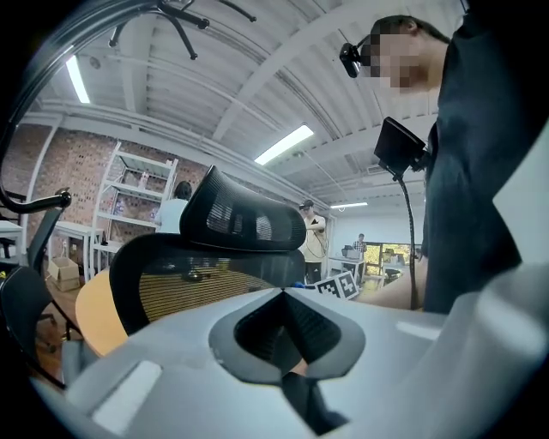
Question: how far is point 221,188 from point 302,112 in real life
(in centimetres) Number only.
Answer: 223

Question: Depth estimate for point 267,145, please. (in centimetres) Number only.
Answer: 249

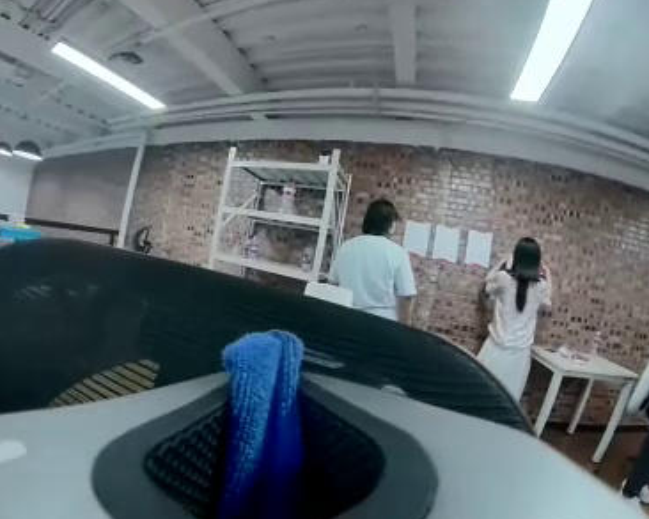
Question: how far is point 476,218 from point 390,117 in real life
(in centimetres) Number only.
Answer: 126

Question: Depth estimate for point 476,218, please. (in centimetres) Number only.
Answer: 233

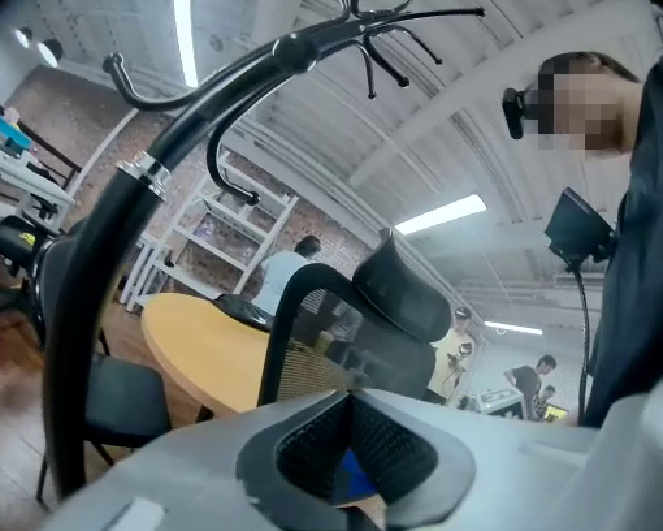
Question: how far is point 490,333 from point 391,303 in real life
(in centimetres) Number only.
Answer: 494

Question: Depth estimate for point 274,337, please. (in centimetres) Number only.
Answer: 29

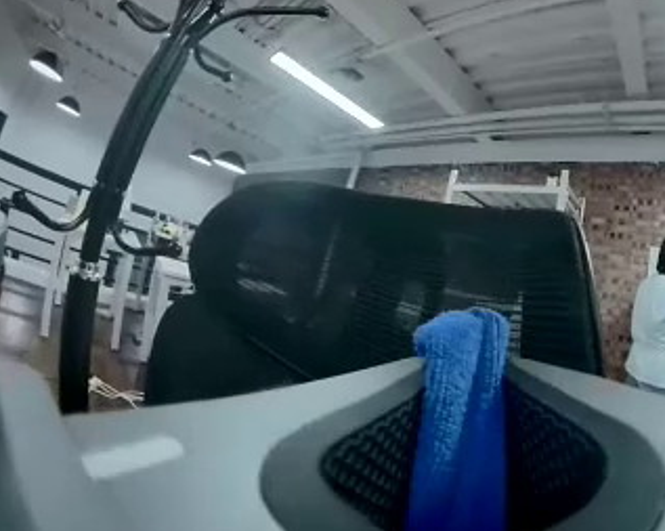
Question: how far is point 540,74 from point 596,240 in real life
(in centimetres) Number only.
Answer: 155

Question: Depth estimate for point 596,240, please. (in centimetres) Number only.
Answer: 190

